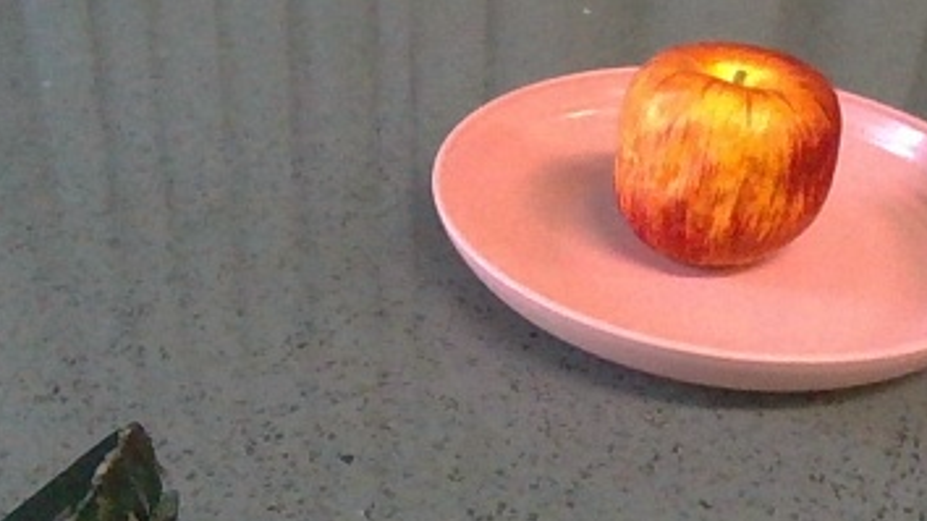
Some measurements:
If I push the apple from its left side, will it move away from the centre or toward the centre of the photo?
(A) toward the centre
(B) away from the centre
(B) away from the centre
If this photo were placed immediately to the left of another photo, would the apple be closer to the join than to this photo's outer edge?
(A) no
(B) yes
(B) yes
